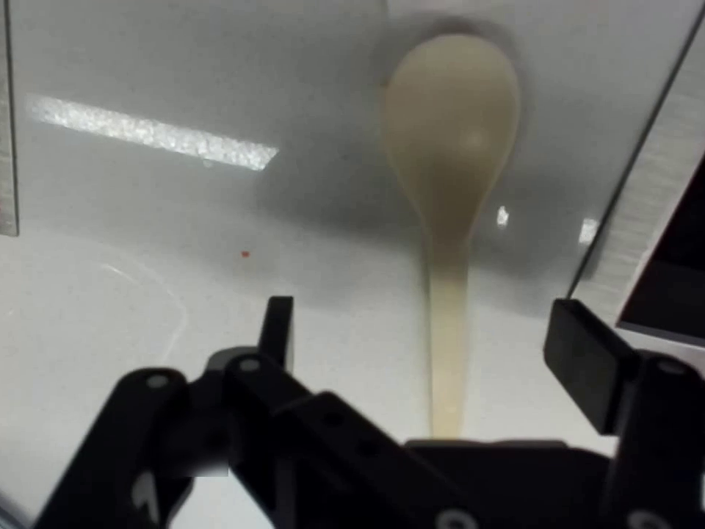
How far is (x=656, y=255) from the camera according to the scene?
0.17 m

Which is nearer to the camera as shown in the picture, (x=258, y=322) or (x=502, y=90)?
(x=502, y=90)

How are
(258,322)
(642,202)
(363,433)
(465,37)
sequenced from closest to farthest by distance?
1. (363,433)
2. (465,37)
3. (642,202)
4. (258,322)

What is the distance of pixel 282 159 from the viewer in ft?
0.52

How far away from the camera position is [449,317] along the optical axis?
17.8 cm

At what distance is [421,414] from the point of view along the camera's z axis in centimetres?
19.8

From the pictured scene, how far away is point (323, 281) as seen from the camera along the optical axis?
0.18 meters

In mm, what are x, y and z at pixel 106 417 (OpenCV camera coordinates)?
(-46, 28, 97)

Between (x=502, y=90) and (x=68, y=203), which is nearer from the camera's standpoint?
(x=502, y=90)

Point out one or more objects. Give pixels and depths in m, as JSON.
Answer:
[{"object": "plastic spoon", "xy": [454, 110], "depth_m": 0.147}]

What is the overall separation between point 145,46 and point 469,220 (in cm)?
10.5

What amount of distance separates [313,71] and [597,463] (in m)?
0.12

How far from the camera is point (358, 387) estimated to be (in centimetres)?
19.4

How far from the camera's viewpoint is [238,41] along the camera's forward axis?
0.480 ft

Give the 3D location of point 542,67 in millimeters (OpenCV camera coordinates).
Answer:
(51, -53, 148)

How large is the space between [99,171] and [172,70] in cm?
4.0

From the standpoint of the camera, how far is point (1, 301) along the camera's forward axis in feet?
0.60

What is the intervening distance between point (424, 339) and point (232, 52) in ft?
0.35
